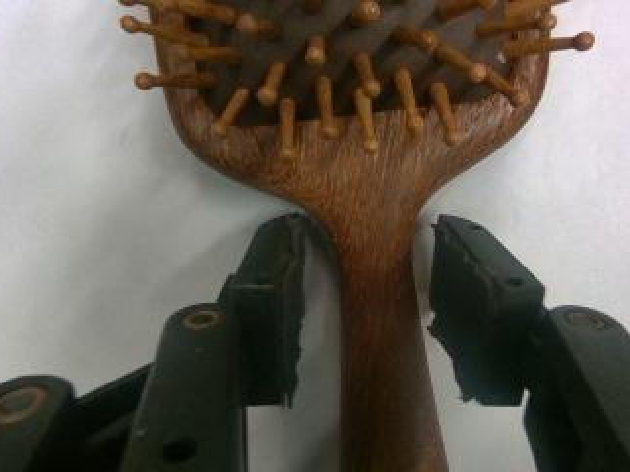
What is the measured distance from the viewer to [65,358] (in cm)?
11.5

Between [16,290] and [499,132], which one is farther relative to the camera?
[16,290]

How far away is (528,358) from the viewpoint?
0.068 m

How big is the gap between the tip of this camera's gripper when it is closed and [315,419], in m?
0.045

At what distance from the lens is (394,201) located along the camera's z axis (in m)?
0.082

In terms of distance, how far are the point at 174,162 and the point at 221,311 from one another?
2.06 inches

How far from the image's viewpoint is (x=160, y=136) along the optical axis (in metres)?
0.106

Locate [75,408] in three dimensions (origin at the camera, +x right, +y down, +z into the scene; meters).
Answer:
(-0.032, 0.023, 0.058)

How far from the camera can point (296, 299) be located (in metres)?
0.079

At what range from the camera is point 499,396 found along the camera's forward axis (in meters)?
0.072

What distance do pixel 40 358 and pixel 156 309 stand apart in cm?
3.5

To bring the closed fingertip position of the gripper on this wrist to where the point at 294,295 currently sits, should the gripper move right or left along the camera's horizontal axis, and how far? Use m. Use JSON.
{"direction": "left", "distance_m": 0.017}

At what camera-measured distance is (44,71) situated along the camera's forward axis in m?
0.105

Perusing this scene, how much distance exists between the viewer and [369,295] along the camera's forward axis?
84mm

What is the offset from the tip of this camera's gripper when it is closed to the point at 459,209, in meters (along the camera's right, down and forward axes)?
(0.024, -0.014, -0.005)

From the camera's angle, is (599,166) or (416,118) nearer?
(416,118)

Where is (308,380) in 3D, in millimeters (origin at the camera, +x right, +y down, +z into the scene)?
(-2, 39, 116)

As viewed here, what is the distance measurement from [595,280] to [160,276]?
0.114 m

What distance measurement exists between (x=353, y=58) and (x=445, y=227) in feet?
0.128

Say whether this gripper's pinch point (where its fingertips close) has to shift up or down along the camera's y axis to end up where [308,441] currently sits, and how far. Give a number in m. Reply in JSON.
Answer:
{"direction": "down", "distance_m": 0.050}

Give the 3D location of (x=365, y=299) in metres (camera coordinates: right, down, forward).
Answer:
(0.010, 0.013, 0.084)

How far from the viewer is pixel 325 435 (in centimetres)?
11.8

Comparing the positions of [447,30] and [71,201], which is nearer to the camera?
[447,30]

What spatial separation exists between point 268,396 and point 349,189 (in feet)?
0.130
